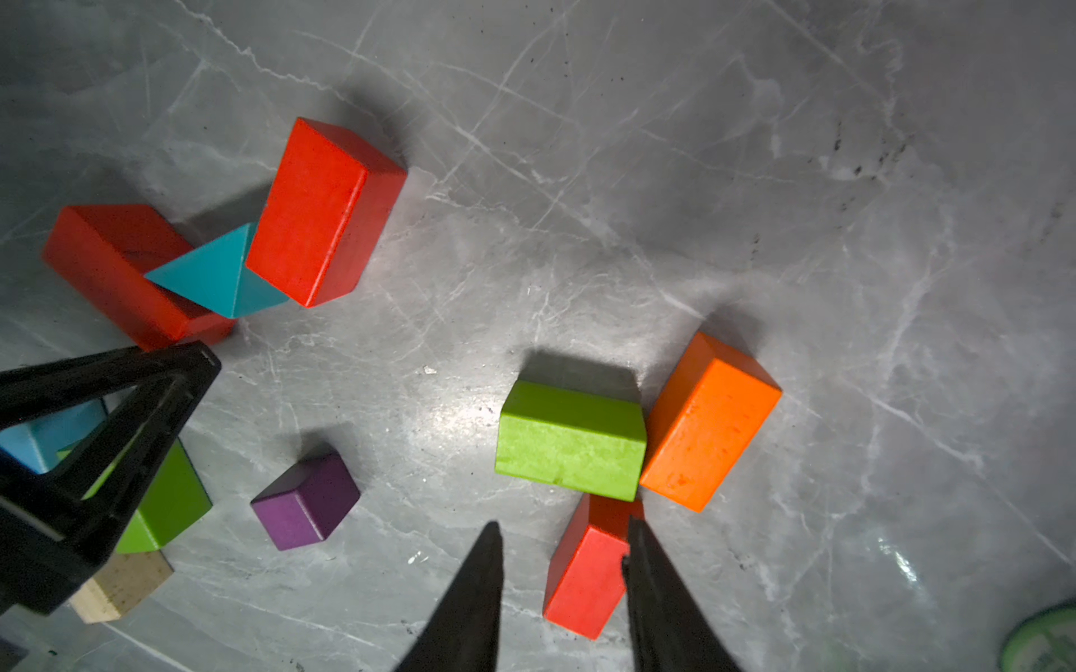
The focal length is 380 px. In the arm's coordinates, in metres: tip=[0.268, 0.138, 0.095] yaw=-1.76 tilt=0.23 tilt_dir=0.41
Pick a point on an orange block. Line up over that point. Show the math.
Orange block: pixel (719, 397)
Where the gripper would land: (570, 413)
Gap right in the picture ≈ 0.057 m
Gap up in the picture ≈ 0.013 m
Picture right, in the arm's axes = (cos(yaw), sin(yaw)) = (cos(-1.76), sin(-1.76)) = (-0.188, -0.982)
Picture up, in the arm's axes = (-sin(yaw), cos(yaw)) = (0.982, -0.188)
Move = gap right × picture right + gap up × picture up = 0.057 × (-0.188, -0.982) + 0.013 × (0.982, -0.188) = (0.002, -0.058) m
Target = tip + move = (0.268, 0.138) + (0.002, -0.058) = (0.270, 0.080) m
Length of the move = √(0.002² + (-0.058)²) = 0.058 m
Lined up to begin with (within 0.02 m)? 0.058 ≥ 0.02, so no
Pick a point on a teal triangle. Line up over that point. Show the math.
Teal triangle: pixel (207, 276)
Where the gripper would land: (570, 413)
Gap right in the picture ≈ -0.147 m
Gap up in the picture ≈ 0.051 m
Picture right, in the arm's axes = (cos(yaw), sin(yaw)) = (cos(-1.76), sin(-1.76)) = (-0.188, -0.982)
Picture up, in the arm's axes = (-sin(yaw), cos(yaw)) = (0.982, -0.188)
Move = gap right × picture right + gap up × picture up = -0.147 × (-0.188, -0.982) + 0.051 × (0.982, -0.188) = (0.078, 0.135) m
Target = tip + move = (0.268, 0.138) + (0.078, 0.135) = (0.346, 0.273) m
Length of the move = √(0.078² + 0.135²) = 0.156 m
Lined up to begin with (within 0.02 m)? 0.156 ≥ 0.02, so no
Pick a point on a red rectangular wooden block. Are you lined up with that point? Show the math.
Red rectangular wooden block: pixel (338, 183)
Where the gripper would land: (570, 413)
Gap right in the picture ≈ -0.085 m
Gap up in the picture ≈ 0.084 m
Picture right, in the arm's axes = (cos(yaw), sin(yaw)) = (cos(-1.76), sin(-1.76)) = (-0.188, -0.982)
Picture up, in the arm's axes = (-sin(yaw), cos(yaw)) = (0.982, -0.188)
Move = gap right × picture right + gap up × picture up = -0.085 × (-0.188, -0.982) + 0.084 × (0.982, -0.188) = (0.098, 0.068) m
Target = tip + move = (0.268, 0.138) + (0.098, 0.068) = (0.366, 0.206) m
Length of the move = √(0.098² + 0.068²) = 0.119 m
Lined up (within 0.02 m)? 0.119 ≥ 0.02, so no
